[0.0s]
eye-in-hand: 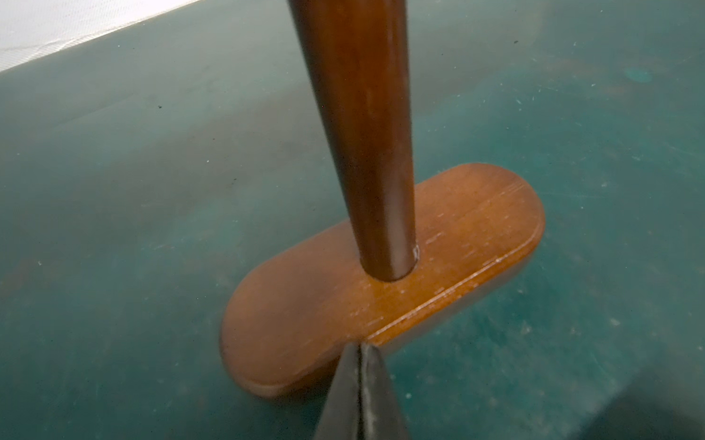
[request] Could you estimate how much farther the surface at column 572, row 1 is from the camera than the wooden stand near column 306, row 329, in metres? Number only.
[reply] 0.107
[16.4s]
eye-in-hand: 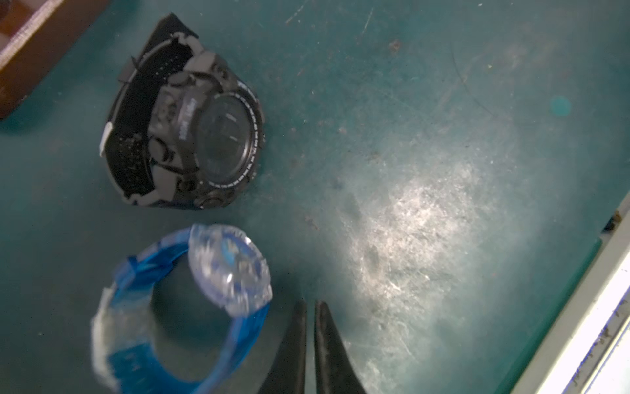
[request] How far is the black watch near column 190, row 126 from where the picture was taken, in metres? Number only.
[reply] 0.074
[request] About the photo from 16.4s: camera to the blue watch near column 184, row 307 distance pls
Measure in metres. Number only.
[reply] 0.114
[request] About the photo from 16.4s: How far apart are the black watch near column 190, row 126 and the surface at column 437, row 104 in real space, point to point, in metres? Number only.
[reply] 0.119
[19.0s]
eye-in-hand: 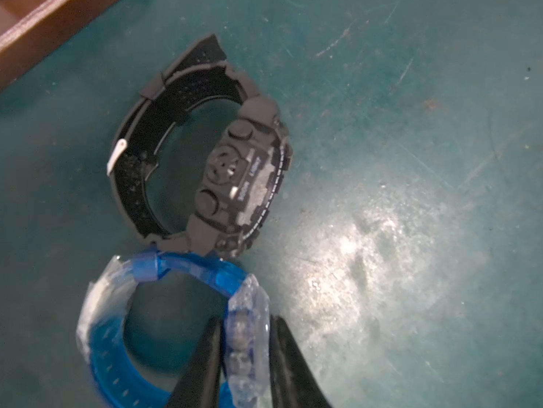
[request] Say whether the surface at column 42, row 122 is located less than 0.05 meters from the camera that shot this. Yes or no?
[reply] No
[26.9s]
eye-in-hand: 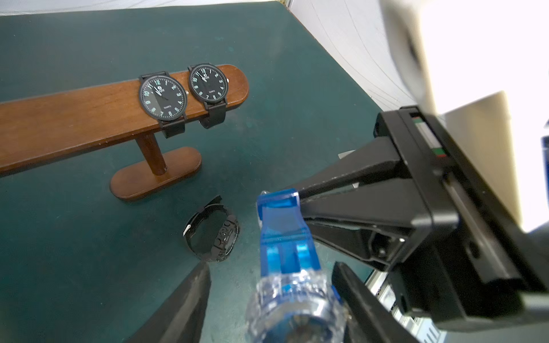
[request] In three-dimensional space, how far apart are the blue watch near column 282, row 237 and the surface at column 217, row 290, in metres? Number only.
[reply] 0.231
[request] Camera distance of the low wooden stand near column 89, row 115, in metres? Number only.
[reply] 0.157
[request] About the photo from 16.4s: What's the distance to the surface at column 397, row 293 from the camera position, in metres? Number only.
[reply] 0.113
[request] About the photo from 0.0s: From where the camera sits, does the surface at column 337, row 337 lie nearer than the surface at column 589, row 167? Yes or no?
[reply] Yes
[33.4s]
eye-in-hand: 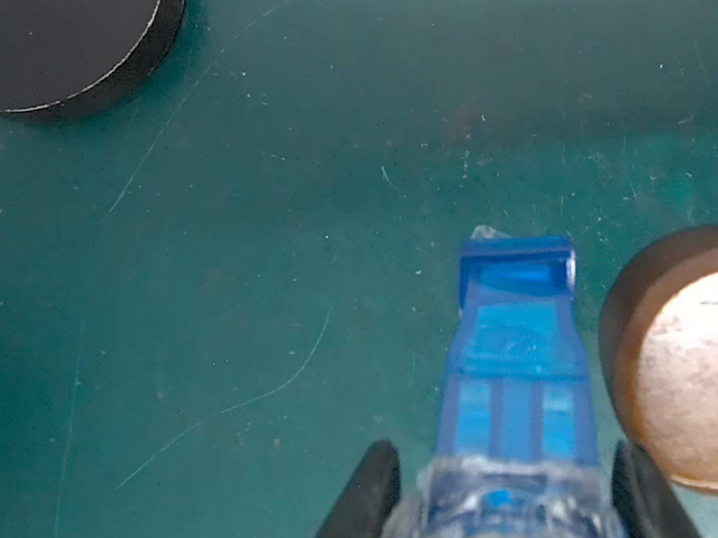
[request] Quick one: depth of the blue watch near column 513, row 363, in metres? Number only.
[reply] 0.085
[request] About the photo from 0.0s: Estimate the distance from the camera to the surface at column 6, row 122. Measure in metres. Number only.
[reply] 0.245
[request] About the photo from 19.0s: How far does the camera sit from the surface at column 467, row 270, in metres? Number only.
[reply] 0.132
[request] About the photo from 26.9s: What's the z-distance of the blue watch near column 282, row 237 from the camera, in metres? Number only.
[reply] 0.080
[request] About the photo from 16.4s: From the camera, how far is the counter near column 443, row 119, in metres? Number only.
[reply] 0.118
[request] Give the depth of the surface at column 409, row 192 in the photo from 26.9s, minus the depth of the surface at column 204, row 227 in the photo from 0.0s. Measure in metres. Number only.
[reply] -0.070
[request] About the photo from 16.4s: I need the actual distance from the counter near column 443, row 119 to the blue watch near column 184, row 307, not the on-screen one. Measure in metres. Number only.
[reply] 0.164
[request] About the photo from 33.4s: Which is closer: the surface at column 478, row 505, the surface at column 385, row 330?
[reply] surface at column 478, row 505
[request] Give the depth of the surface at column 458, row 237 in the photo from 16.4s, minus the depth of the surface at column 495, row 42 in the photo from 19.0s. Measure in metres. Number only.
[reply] -0.022
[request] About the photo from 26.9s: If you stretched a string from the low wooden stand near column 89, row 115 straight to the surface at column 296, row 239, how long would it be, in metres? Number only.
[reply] 0.190
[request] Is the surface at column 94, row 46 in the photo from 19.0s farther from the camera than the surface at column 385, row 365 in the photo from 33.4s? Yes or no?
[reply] No
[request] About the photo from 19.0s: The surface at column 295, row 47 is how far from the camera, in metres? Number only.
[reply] 0.123
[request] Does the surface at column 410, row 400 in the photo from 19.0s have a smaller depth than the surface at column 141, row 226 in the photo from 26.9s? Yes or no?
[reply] Yes
